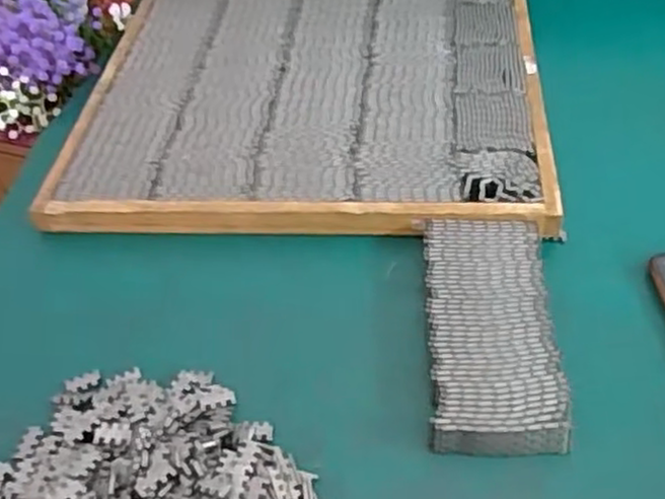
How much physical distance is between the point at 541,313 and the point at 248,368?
0.196 metres

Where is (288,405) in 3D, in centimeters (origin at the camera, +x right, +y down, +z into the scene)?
(-2.8, 9.9, 47.8)

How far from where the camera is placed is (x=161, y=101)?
0.658 meters

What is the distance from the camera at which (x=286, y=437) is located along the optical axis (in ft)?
1.506

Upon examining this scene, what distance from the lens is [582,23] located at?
2.343ft

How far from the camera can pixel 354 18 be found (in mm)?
733

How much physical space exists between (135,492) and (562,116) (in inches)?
17.36

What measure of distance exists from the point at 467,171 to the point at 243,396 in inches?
9.46

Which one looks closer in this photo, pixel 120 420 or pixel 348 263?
pixel 120 420

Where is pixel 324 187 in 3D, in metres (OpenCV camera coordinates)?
(-0.006, -0.048, 0.574)

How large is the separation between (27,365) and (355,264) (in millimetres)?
240

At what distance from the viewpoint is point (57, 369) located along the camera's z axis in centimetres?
52.8

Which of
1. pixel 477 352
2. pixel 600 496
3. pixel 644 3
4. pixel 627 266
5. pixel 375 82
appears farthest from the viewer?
pixel 644 3

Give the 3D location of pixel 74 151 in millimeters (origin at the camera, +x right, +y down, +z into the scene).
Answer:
(-211, -80, 619)

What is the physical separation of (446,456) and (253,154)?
0.289m

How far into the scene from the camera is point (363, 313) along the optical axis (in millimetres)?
530

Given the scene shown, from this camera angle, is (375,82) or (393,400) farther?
(375,82)

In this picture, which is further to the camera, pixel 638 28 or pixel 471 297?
pixel 638 28

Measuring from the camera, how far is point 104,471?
1.407ft

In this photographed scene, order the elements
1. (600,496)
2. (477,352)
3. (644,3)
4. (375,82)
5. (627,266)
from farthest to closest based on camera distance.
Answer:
(644,3), (375,82), (627,266), (477,352), (600,496)

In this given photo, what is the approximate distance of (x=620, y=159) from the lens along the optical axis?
0.596 metres

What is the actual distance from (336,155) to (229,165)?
8.5cm

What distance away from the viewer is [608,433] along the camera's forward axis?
0.443m
